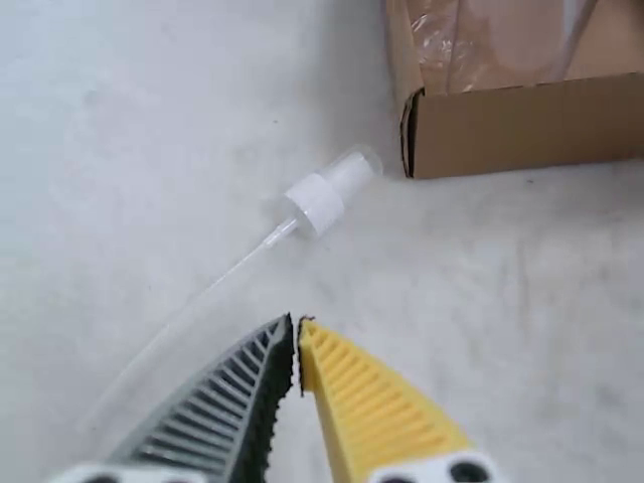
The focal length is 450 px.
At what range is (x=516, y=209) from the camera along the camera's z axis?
19.1 cm

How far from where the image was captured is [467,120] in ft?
0.559

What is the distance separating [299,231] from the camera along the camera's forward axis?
0.645ft

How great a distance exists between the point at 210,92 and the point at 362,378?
0.187m

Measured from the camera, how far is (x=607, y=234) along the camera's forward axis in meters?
0.182

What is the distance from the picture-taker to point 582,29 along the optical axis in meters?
0.227

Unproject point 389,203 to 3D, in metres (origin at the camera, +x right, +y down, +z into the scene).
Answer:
(0.029, -0.017, 0.198)

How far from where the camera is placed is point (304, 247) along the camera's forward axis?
7.60 inches

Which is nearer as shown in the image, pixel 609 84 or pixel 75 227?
pixel 609 84

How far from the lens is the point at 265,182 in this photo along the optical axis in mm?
210

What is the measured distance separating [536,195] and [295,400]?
0.130m

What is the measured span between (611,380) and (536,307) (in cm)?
3.4

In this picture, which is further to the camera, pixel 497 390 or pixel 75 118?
pixel 75 118

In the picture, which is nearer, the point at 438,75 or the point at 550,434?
the point at 550,434

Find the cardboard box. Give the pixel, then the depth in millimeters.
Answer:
(524, 125), 174 millimeters

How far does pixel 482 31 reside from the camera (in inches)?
9.17

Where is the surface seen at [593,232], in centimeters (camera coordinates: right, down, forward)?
(10.8, -0.4, 18.3)
